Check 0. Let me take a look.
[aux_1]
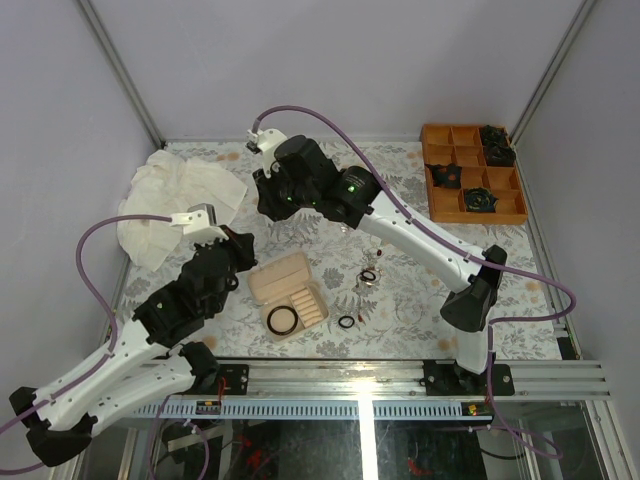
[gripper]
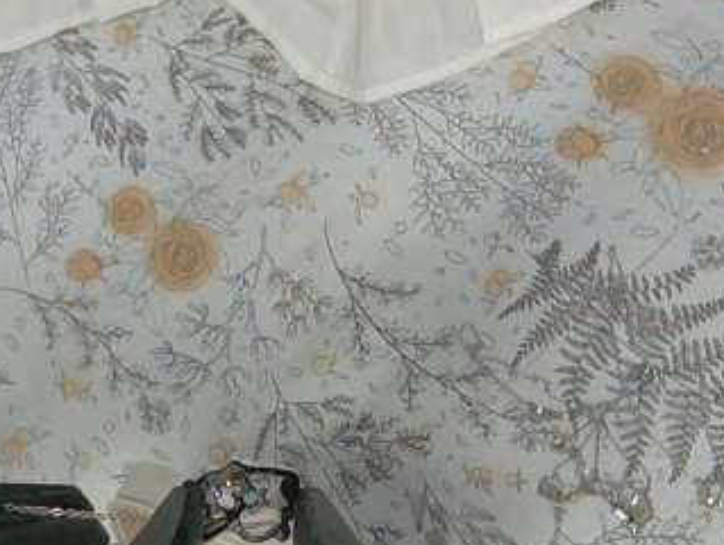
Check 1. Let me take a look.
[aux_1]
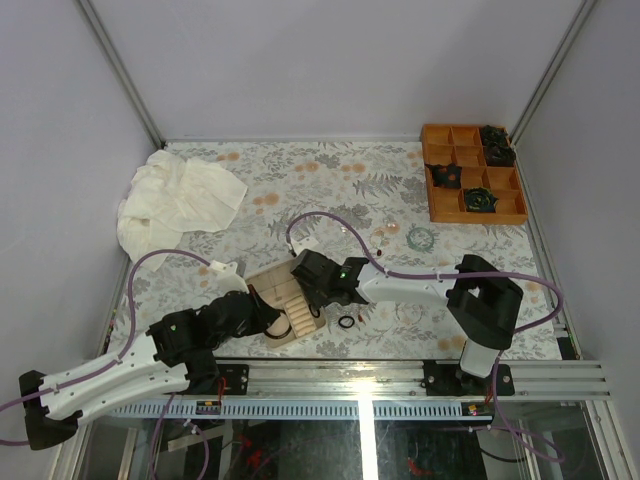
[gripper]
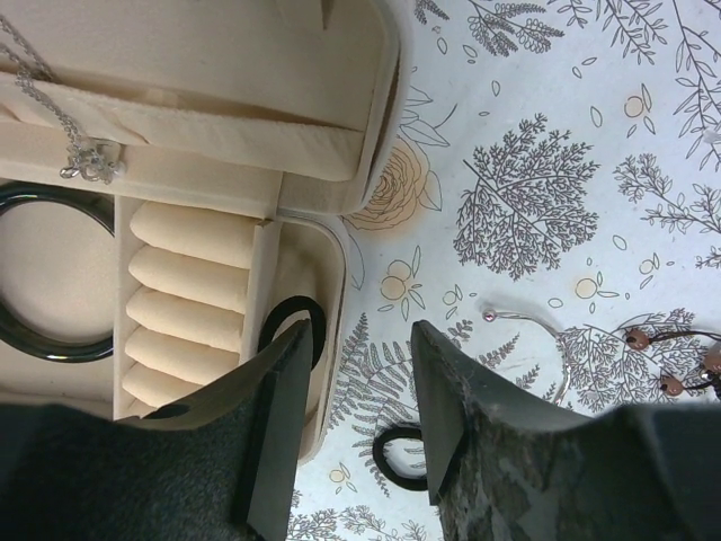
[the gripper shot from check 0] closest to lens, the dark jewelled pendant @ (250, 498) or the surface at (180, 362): dark jewelled pendant @ (250, 498)
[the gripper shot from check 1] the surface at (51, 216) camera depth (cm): 17.2
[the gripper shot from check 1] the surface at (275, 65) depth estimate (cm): 10.0
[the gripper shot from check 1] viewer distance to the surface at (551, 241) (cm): 17.9
